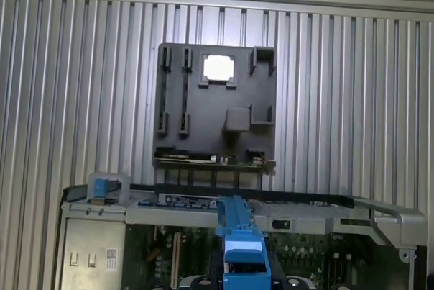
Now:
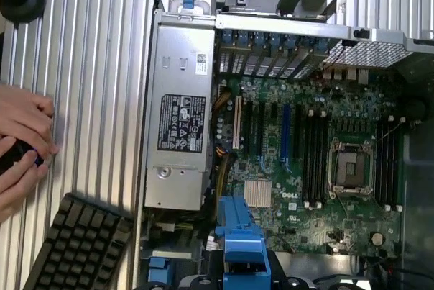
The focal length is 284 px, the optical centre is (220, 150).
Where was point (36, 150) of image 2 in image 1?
out of view
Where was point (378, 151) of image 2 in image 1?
[324, 285]
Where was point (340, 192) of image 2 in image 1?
out of view
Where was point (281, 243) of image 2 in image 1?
out of view
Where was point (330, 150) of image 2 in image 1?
hidden
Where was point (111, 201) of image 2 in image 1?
out of view
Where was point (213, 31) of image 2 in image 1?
[123, 225]
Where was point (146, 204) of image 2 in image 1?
out of view
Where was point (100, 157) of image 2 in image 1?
out of view
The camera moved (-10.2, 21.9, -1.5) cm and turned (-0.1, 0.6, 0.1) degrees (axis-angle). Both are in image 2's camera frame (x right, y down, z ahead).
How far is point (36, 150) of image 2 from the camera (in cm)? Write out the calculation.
Same point in image 1: out of view, so can't triangulate
Estimated depth ≈ 43.4 cm
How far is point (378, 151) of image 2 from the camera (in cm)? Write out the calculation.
Same point in image 1: (324, 285)
Lens distortion: small
With the camera's turn undone = (324, 285) rotated by (0.1, -0.6, -0.1) degrees = (321, 284)
Shift in y = 284 - 151 = 133 px
Pixels from centre = 284 - 150 = 134 px
Depth = (focal length × move down - pixels from centre × move ahead) / shift = (284 × 21.9 - 134 × (-1.5)) / 133 = (6219.6 - (-201)) / 133 = 6420.6 / 133 = 48.3 cm
